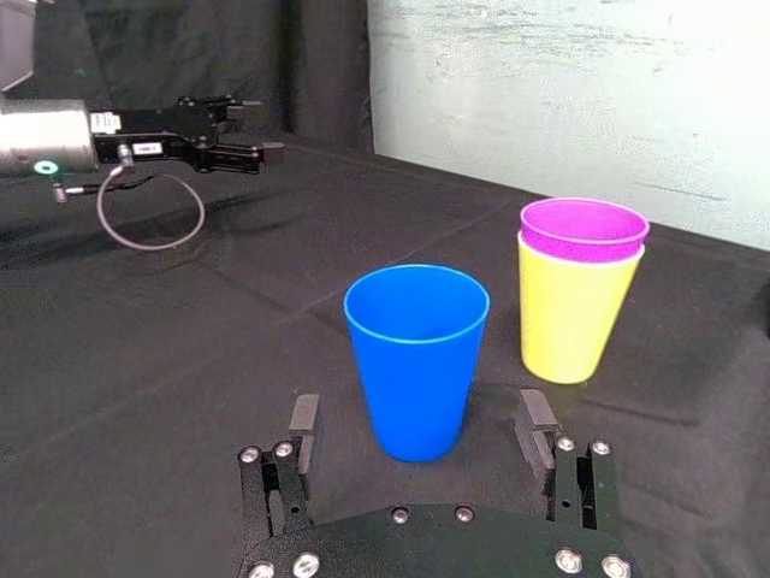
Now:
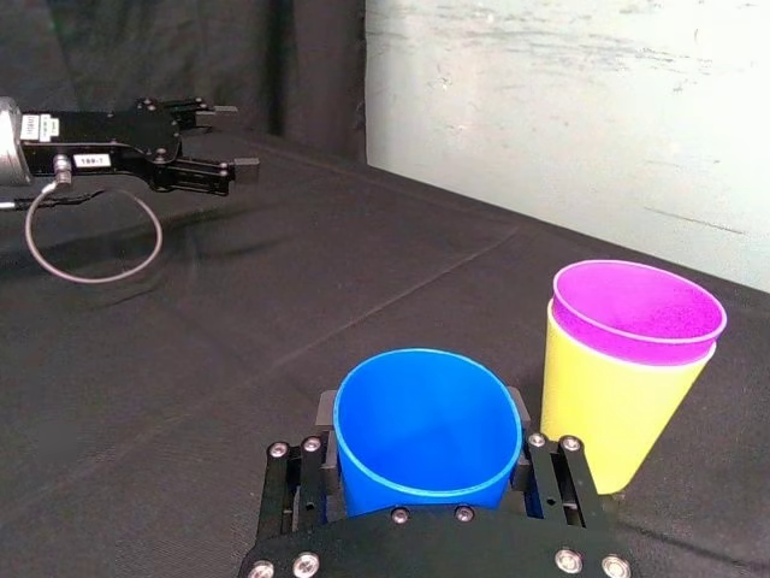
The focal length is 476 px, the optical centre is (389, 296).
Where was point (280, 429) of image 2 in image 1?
[312, 351]
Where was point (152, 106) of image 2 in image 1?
[191, 102]
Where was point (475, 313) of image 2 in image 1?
[472, 265]
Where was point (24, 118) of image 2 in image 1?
[92, 116]
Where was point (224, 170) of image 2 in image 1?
[255, 152]
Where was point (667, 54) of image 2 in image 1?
[645, 39]
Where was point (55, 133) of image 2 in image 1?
[118, 126]
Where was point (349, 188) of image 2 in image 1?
[359, 173]
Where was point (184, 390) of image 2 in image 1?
[233, 327]
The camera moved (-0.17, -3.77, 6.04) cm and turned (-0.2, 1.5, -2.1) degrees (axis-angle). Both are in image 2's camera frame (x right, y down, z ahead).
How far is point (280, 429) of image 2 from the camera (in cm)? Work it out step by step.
Match in image 1: (312, 351)
Lens distortion: small
Without the rotation = (312, 351) rotated by (0.2, -1.5, 2.1) degrees = (297, 346)
Shift in y = 346 - 429 = -83 px
Pixels from centre = 346 - 296 = 50 px
Depth = (focal length * move down - pixels from centre * move ahead) / shift = (476 * (-3.77) - 50 * 6.04) / (-83) = (-1794.52 - 302) / (-83) = -2096.52 / (-83) = 25.3 cm
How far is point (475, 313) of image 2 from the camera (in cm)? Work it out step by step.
Match in image 1: (472, 265)
Lens distortion: small
Without the rotation = (472, 265) rotated by (0.2, -1.5, 2.1) degrees = (460, 266)
Shift in y = 266 - 313 = -47 px
Pixels from centre = 266 - 296 = -30 px
Depth = (focal length * move down - pixels from centre * move ahead) / shift = (476 * (-3.77) - (-30) * 6.04) / (-47) = (-1794.52 - (-181.2)) / (-47) = -1613.32 / (-47) = 34.3 cm
